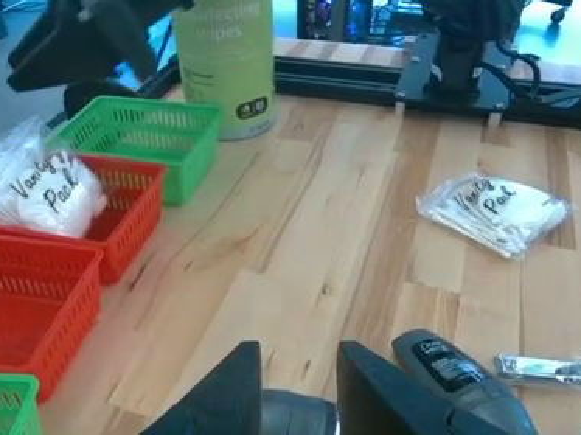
Along the viewing direction, how far away is the crinkled white soft packet (mm)?
Approx. 413 millimeters
Which way is the crinkled white soft packet, left or right of the gripper jaws?
Left
